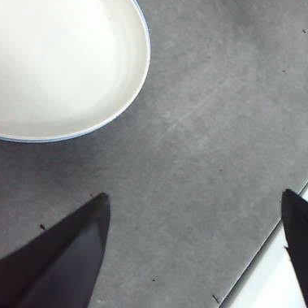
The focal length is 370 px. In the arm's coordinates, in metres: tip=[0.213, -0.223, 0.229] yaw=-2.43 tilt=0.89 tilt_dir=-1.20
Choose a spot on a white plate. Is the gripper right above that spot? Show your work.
White plate: at (29, 32)
Going straight down, the gripper lands at: (100, 258)
Offset right in the image ~ -0.083 m
Offset up in the image ~ 0.170 m
Image right, in the arm's axes = (cos(yaw), sin(yaw)) = (cos(-2.43), sin(-2.43)) = (-0.757, -0.653)
Image up, in the arm's axes = (-sin(yaw), cos(yaw)) = (0.653, -0.757)
Move = offset right * image right + offset up * image up = -0.083 * (-0.757, -0.653) + 0.170 * (0.653, -0.757) = (0.174, -0.074) m
New position = tip + move = (0.213, -0.223) + (0.174, -0.074) = (0.387, -0.297) m
Length of the move = sqrt(0.174**2 + (-0.074)**2) = 0.189 m
Lined up (within 0.02 m)? 0.189 >= 0.02, so no
